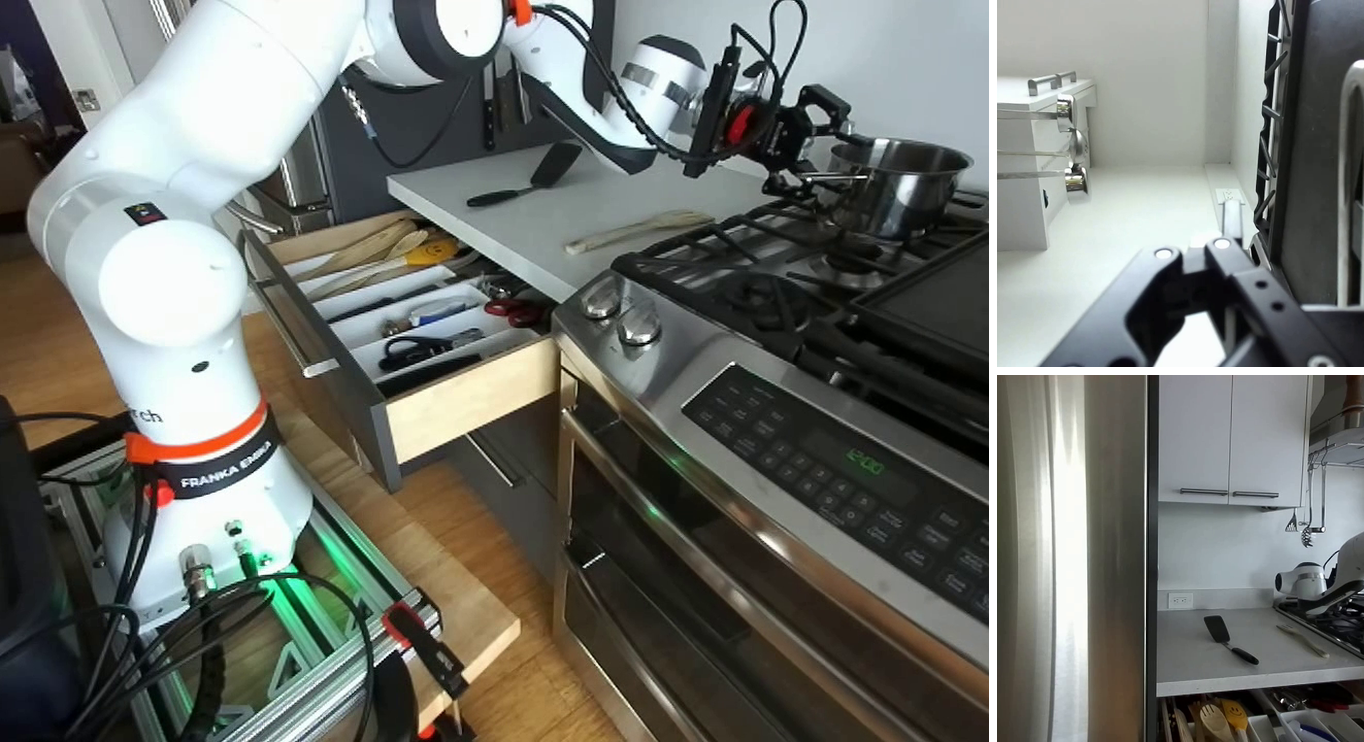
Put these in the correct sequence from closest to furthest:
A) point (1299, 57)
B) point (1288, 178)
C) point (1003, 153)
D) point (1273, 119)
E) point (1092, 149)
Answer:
1. point (1299, 57)
2. point (1288, 178)
3. point (1273, 119)
4. point (1003, 153)
5. point (1092, 149)

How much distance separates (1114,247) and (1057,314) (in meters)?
0.24

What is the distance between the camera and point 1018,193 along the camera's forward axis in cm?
82.7

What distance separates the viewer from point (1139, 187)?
128.3 cm

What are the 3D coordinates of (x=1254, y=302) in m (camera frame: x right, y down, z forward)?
(0.017, 0.028, 0.087)

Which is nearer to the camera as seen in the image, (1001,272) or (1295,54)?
(1295,54)

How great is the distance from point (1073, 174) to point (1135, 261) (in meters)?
0.64

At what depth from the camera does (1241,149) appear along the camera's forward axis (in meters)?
1.23

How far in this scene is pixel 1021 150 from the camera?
76.8cm

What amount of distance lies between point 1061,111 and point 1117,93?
75.9cm

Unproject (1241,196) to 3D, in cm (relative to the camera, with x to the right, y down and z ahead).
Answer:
(19.0, 3.9, 114.5)

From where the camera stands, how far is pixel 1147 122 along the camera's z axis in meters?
1.45

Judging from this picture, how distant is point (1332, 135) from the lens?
33.8cm

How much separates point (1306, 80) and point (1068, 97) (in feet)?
1.43

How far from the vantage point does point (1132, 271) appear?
4.39 inches

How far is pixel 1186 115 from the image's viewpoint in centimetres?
143.7

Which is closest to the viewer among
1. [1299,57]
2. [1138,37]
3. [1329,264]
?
[1329,264]

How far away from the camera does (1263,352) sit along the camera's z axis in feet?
0.26

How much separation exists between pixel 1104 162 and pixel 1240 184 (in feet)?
1.84

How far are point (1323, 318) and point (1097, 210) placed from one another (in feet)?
3.45

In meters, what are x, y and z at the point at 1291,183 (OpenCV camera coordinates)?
(0.143, 0.000, 0.466)

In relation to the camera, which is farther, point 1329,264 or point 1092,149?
point 1092,149

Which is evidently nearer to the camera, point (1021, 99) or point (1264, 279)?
point (1264, 279)
